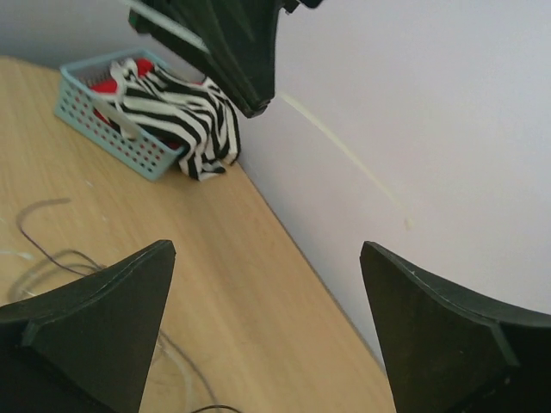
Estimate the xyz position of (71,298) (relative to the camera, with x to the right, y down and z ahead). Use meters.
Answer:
(-0.050, 0.022, 0.082)

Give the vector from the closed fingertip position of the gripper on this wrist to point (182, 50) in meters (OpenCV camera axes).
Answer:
(-0.042, -0.097, 0.019)

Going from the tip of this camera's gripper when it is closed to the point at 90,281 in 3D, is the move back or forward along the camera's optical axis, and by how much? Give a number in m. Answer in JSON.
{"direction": "back", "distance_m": 0.054}

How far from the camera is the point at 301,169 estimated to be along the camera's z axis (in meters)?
0.783

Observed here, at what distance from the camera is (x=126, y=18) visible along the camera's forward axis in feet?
2.234

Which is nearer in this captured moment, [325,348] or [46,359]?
[46,359]

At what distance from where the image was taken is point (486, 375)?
0.061m

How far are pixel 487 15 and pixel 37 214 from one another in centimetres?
73.4

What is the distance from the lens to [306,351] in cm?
54.4

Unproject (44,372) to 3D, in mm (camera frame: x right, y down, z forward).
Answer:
(-47, 33, 68)

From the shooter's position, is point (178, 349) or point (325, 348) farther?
point (325, 348)

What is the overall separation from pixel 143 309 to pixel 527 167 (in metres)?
0.614

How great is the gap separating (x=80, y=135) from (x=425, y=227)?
0.622 meters

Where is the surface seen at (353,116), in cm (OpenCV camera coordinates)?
(15.8, -19.2, 70.4)

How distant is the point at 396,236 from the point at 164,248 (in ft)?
1.946

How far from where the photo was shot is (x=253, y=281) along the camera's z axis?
58.0 cm

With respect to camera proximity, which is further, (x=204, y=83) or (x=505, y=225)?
(x=204, y=83)

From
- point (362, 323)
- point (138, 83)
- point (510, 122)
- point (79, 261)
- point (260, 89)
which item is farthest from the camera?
point (362, 323)

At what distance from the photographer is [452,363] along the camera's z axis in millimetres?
73

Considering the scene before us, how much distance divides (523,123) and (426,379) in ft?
1.949

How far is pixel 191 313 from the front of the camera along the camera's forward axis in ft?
1.497

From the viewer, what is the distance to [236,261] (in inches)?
23.05

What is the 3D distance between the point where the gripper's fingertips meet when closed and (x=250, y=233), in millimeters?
524

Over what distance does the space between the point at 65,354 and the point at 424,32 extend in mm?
719

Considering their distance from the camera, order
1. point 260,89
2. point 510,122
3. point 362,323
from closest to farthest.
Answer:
point 260,89 < point 510,122 < point 362,323

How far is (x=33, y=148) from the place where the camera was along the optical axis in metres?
0.471

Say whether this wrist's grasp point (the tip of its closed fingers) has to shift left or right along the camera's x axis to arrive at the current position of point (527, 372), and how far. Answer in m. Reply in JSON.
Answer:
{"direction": "right", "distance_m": 0.046}
